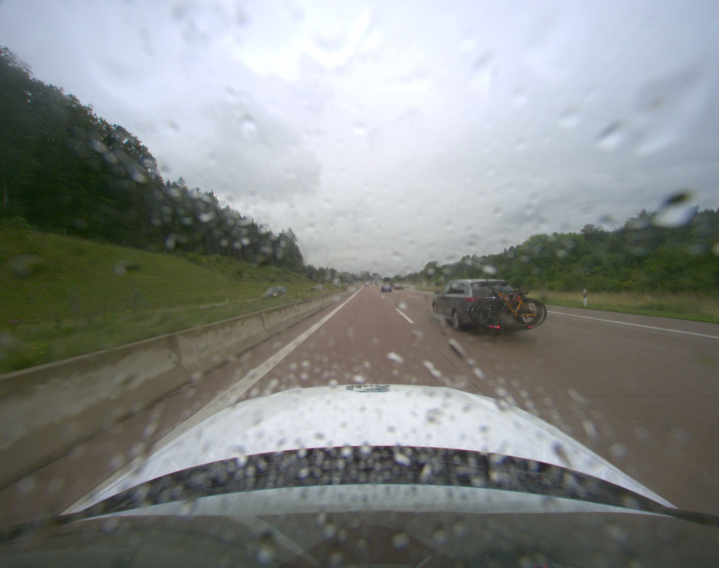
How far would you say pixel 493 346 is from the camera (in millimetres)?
6399

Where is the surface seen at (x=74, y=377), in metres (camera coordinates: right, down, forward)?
(-3.04, 0.98, 2.82)

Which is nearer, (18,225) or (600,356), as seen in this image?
(600,356)

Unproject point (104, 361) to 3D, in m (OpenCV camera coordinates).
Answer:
(-3.04, 0.91, 3.16)

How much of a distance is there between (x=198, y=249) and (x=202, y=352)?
288 feet

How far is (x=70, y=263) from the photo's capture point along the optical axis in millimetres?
33467

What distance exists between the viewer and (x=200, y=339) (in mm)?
4917

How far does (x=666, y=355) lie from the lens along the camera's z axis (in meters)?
5.37

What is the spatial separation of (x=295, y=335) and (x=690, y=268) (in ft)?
111

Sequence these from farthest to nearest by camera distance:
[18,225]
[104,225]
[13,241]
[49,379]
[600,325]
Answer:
[104,225] > [18,225] > [13,241] > [600,325] > [49,379]

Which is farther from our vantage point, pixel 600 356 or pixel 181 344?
pixel 600 356

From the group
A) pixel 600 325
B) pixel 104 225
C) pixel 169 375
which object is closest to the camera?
pixel 169 375

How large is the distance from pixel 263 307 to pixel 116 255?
173 ft

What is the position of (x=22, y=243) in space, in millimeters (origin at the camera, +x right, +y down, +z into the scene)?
(-40966, -4592, 32251)

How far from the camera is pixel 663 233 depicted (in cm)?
7247

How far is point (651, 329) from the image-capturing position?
8.29 m

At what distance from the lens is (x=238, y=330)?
20.8 ft

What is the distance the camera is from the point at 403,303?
68.0 ft

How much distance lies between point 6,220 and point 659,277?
7896 cm

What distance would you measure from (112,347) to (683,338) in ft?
39.2

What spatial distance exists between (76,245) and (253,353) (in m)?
54.1

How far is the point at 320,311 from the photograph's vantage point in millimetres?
15825
